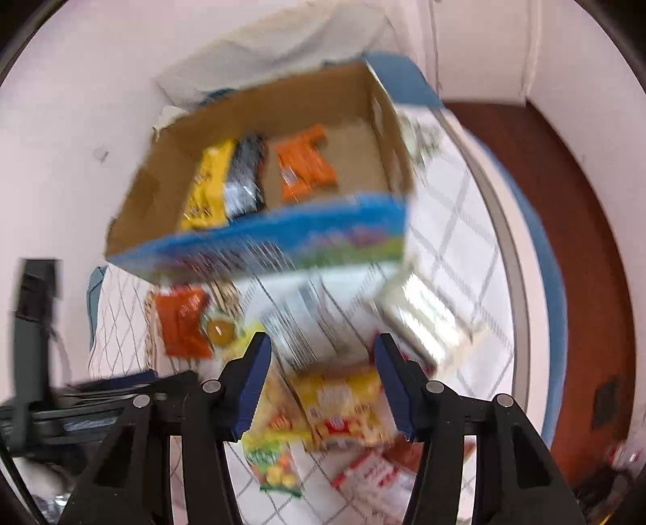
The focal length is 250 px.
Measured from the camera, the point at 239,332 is 277 mm away.
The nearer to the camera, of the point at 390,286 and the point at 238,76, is the point at 390,286.
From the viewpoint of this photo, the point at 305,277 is 269 mm away.
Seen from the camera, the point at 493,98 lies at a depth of 1184 mm.
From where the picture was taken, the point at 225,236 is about 182 mm away.
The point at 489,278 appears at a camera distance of 209 mm.
